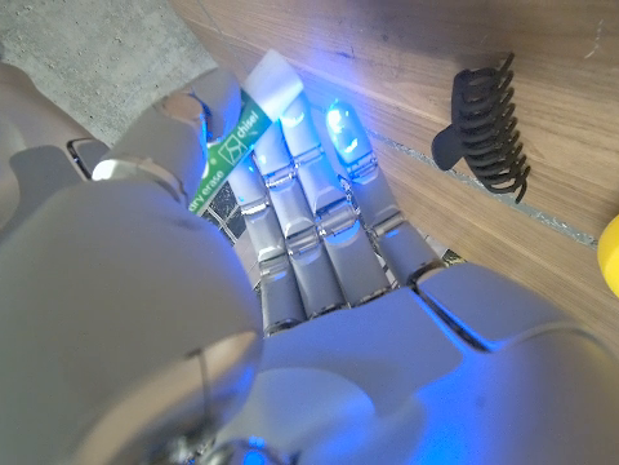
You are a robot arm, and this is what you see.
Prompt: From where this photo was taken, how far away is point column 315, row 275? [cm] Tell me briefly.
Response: The camera sees point column 315, row 275 at a depth of 12.7 centimeters.

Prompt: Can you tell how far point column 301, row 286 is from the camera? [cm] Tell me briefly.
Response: Looking through the camera, point column 301, row 286 is about 13.2 centimeters away.

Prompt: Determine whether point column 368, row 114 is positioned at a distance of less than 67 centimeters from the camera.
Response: yes

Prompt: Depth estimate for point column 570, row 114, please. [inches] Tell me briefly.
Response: Point column 570, row 114 sits 6.9 inches from the camera.

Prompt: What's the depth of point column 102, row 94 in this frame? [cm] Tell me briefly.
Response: From the viewpoint of this photo, point column 102, row 94 is 70.7 centimeters away.

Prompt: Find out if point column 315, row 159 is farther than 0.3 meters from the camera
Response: no

